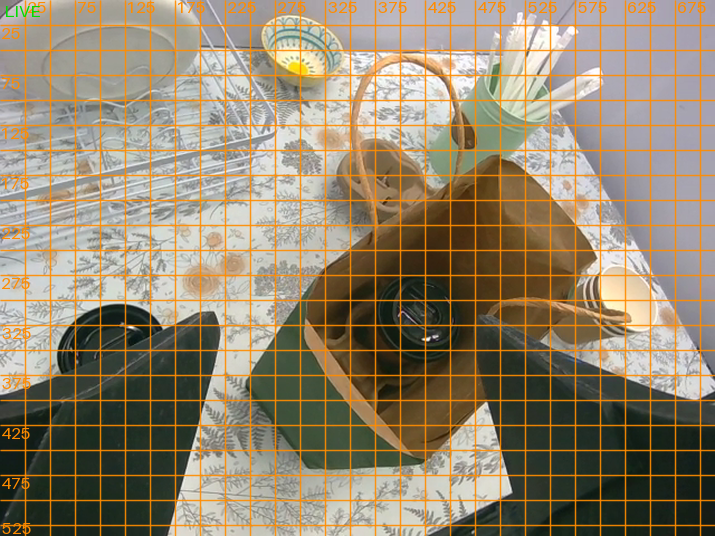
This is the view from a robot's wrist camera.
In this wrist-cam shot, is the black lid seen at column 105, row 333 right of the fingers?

No.

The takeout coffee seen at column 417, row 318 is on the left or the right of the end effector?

Right!

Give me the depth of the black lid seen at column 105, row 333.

Approximately 41.9 centimeters.

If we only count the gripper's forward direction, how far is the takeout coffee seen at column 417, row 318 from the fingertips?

15.1 centimeters or so.

